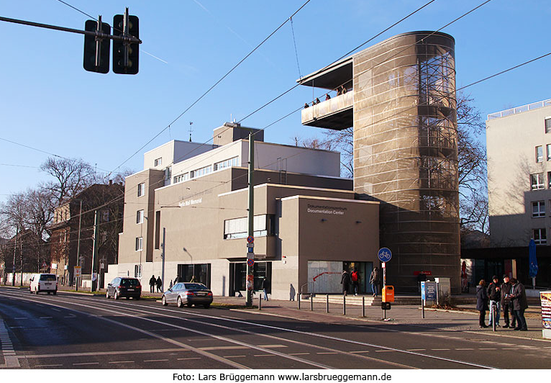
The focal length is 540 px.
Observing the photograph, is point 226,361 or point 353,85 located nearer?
point 226,361

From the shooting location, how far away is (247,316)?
23.7 m

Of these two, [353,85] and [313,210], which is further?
[353,85]

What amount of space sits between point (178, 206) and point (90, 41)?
1568 inches

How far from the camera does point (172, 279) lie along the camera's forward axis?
50.5 m

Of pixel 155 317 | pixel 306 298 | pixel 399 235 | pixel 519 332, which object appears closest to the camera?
pixel 519 332

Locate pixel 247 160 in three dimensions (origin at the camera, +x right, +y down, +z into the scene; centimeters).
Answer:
(-232, -262, 4513)

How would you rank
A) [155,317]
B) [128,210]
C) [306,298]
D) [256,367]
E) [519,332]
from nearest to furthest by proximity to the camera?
[256,367]
[519,332]
[155,317]
[306,298]
[128,210]

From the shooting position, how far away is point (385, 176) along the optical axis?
40426 mm

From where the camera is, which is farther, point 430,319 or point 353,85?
point 353,85

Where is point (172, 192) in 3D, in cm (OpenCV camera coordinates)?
(-1012, 11, 5289)

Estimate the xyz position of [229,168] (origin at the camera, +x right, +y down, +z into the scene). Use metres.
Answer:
(-3.69, -1.86, 42.92)

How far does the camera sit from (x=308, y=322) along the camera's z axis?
69.5 feet

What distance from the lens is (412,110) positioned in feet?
128

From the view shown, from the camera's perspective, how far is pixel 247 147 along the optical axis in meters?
45.2

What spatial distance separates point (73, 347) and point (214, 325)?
6.32 metres

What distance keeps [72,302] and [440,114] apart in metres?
28.1

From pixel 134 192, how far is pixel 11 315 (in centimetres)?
3896

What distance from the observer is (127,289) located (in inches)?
1561

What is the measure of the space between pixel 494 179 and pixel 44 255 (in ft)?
206

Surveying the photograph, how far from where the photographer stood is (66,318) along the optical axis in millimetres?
21059

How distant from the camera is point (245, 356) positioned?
11.1 meters

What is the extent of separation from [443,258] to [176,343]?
29327 mm
